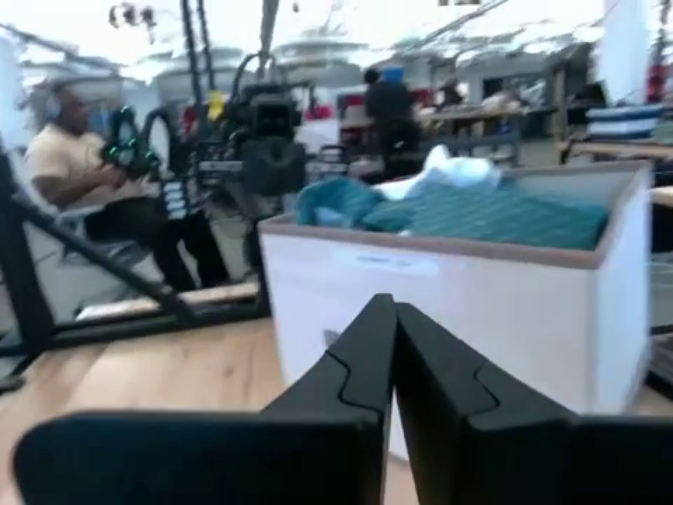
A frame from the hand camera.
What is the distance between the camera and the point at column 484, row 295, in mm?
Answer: About 294 mm
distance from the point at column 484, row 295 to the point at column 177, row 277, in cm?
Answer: About 257.5 cm
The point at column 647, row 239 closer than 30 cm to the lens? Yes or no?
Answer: No
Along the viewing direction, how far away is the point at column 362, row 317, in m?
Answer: About 0.095 m
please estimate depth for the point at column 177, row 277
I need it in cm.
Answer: About 265.7 cm
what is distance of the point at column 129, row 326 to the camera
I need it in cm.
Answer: About 72.9 cm
